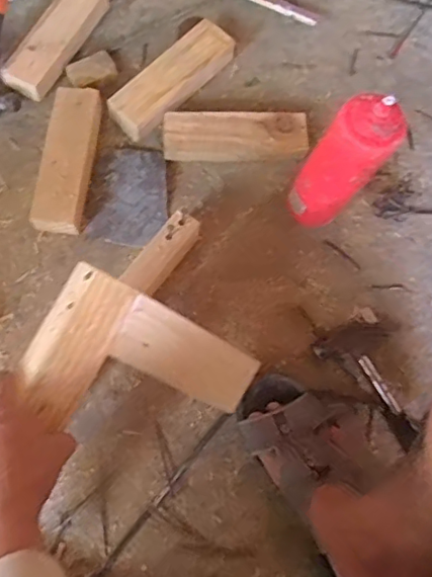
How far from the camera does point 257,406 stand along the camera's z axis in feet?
2.237

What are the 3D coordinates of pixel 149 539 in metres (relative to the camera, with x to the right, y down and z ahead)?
(-0.076, 0.279, 0.652)

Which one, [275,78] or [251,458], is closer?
[251,458]

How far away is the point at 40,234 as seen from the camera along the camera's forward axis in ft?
2.404

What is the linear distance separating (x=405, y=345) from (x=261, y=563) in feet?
1.020

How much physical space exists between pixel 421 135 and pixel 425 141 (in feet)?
0.042

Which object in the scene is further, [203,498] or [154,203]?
[154,203]

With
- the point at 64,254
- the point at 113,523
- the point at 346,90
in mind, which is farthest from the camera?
the point at 346,90

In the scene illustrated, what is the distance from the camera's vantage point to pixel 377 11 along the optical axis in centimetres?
88.0

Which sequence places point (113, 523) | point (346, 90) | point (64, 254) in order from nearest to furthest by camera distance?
1. point (113, 523)
2. point (64, 254)
3. point (346, 90)

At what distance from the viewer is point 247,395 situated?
68.4 centimetres

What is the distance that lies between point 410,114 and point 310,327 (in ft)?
1.182

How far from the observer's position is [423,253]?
78.3 centimetres

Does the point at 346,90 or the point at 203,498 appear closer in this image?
the point at 203,498

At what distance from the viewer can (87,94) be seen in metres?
0.732

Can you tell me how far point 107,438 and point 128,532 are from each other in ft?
0.342

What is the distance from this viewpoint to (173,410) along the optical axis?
2.295ft

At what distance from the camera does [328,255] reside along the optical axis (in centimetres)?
76.8

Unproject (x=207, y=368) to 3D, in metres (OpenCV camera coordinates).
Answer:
(-0.010, 0.085, 0.621)

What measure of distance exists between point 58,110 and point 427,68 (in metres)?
0.548

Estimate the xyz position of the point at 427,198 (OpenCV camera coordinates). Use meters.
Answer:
(0.286, -0.124, 0.804)

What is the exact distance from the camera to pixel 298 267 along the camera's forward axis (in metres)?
0.759

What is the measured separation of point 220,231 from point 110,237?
147mm
